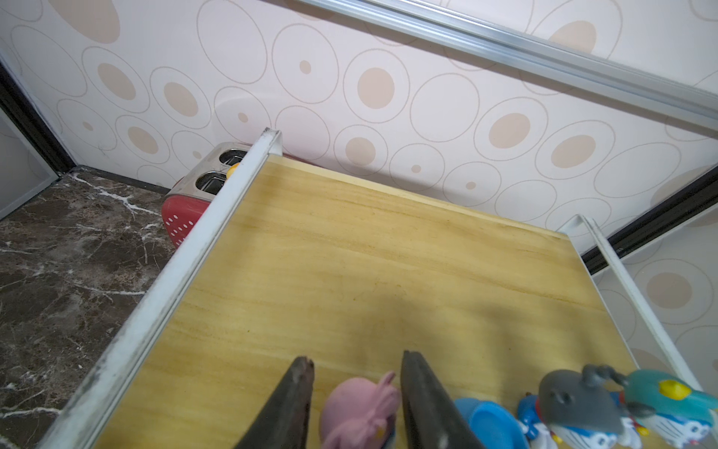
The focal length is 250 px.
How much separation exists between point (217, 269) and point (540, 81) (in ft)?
1.459

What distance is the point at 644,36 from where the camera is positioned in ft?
0.974

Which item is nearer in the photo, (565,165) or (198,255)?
(198,255)

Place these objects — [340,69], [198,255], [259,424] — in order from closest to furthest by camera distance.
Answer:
[259,424]
[198,255]
[340,69]

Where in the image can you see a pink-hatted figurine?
[359, 408]

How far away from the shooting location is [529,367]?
0.497ft

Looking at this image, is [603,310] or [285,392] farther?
[603,310]

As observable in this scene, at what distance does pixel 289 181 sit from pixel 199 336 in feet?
0.389

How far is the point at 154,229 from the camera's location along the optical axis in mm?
514

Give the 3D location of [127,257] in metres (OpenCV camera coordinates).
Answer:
(-0.433, 0.062, 0.470)

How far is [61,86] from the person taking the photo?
0.464 meters

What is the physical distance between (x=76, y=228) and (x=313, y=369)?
0.635 meters

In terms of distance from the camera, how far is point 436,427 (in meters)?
0.061

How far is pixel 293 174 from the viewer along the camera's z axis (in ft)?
0.687

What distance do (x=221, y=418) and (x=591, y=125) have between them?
0.536m

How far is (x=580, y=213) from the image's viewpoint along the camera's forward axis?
488mm

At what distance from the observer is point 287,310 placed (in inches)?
5.57

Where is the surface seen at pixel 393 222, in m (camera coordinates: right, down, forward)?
(0.028, 0.000, 0.199)
